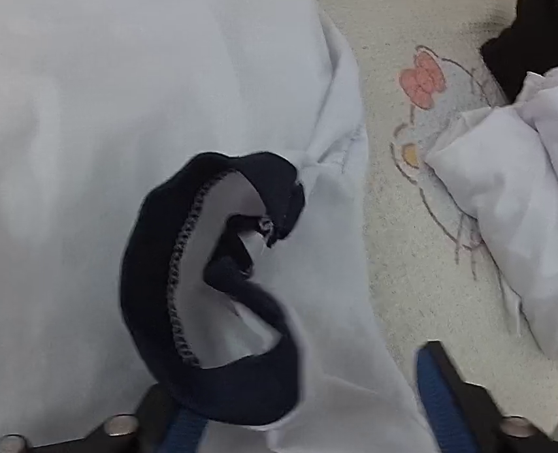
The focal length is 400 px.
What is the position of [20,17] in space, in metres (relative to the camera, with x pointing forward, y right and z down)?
(0.116, -0.102, -0.081)

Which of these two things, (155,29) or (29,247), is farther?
(155,29)

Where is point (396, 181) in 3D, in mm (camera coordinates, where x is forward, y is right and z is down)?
(196, 59, -23)

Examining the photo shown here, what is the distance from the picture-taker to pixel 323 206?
149mm

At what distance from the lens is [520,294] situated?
0.651 feet

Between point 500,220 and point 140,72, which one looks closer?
point 140,72

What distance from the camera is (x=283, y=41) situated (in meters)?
0.16

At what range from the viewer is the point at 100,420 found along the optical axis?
0.338ft

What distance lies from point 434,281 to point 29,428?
184 millimetres

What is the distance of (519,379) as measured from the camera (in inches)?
7.86

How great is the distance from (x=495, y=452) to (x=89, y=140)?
0.468ft

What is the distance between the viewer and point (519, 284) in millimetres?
194

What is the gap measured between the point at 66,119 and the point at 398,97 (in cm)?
17.5

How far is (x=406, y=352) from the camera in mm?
172

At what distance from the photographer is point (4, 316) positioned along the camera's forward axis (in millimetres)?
94

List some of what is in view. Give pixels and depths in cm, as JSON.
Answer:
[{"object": "folded white garment", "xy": [552, 213], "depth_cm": 16.9}, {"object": "white T-shirt", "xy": [16, 89], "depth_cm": 10.9}]

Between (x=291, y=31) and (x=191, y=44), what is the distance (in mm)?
48
